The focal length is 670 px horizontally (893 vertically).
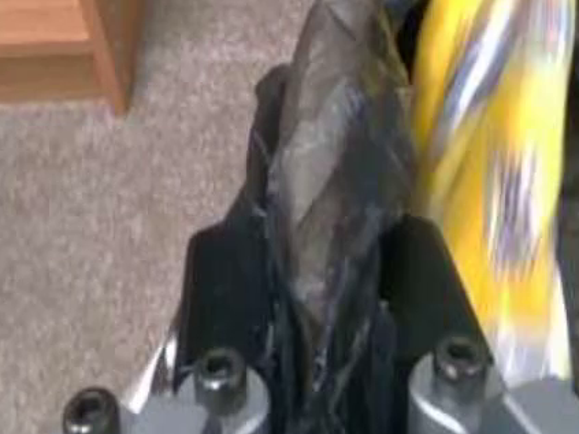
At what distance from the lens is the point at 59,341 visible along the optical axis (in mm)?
489

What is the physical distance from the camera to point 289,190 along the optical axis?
117 millimetres

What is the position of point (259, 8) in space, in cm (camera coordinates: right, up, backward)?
(-2.9, 14.4, -61.5)

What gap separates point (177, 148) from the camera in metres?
0.56

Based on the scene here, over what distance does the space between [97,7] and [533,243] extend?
40.9cm

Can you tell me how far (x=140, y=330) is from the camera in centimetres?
49.1

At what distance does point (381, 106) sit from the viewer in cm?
12.8

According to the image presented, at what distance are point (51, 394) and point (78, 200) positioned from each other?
12.5 centimetres

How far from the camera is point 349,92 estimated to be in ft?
0.41

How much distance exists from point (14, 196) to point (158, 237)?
0.423ft

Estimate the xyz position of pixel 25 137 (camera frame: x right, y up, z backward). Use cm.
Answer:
(-23.0, 5.2, -56.6)

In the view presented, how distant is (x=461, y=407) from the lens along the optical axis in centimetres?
10.0

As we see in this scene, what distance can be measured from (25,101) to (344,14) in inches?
20.00

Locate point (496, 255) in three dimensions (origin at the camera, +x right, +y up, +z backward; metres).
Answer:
(0.048, -0.007, -0.160)

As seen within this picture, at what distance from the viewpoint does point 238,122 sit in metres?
0.57

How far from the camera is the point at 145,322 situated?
0.49 metres
